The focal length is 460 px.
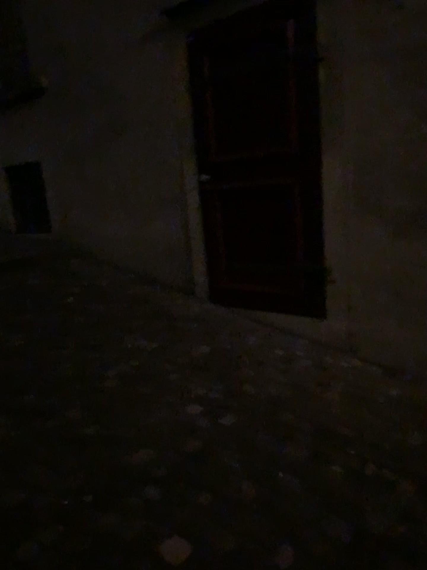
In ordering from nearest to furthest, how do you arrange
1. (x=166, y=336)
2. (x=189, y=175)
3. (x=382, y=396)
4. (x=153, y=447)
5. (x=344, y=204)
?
(x=153, y=447)
(x=382, y=396)
(x=344, y=204)
(x=166, y=336)
(x=189, y=175)

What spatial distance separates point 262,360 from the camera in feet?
9.34

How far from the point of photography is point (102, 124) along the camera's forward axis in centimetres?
406

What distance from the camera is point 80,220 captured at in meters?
4.58

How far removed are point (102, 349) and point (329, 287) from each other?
4.82ft

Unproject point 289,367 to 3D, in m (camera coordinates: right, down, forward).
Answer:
(0.46, 0.53, 2.79)

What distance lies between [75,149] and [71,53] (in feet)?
2.70

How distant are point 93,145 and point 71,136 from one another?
0.34 meters

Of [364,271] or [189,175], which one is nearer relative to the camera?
[364,271]

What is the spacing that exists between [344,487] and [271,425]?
1.51ft

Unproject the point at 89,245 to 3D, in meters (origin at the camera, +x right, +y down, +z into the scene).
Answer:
(-1.22, -0.33, 4.57)

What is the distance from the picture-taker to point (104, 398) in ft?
7.57

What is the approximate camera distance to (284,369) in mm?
2762

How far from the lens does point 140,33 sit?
3.55 metres

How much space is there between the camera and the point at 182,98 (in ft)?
11.2

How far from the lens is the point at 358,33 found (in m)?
2.52

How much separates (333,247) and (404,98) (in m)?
0.91

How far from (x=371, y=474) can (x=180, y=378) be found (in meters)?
1.09

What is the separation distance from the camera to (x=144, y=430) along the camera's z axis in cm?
209

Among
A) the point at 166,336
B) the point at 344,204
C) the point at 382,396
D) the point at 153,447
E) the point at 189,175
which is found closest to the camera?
the point at 153,447

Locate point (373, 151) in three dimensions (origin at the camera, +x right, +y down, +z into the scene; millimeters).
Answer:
(906, -715, 2607)

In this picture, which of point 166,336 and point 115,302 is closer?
point 166,336
